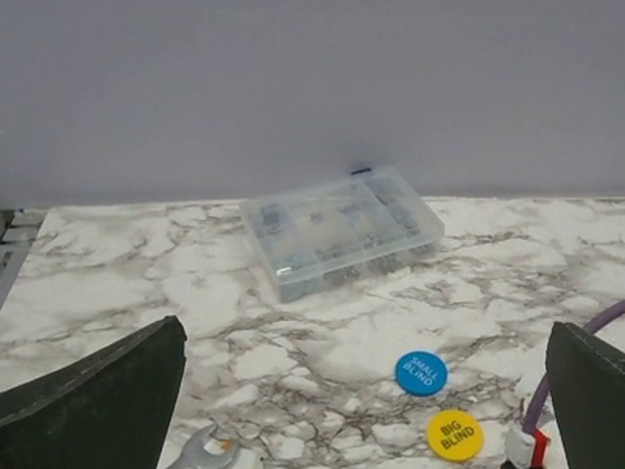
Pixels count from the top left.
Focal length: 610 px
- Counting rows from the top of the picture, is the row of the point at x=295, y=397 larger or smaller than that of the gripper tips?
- Larger.
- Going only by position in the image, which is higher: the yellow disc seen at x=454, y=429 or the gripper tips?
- The gripper tips.
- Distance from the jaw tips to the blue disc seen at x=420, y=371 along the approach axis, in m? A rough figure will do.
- ~0.21 meters.
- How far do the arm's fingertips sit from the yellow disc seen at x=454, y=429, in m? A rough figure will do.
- ~0.41 meters.
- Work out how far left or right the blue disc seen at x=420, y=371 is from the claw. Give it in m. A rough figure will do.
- Right by 0.03 meters.
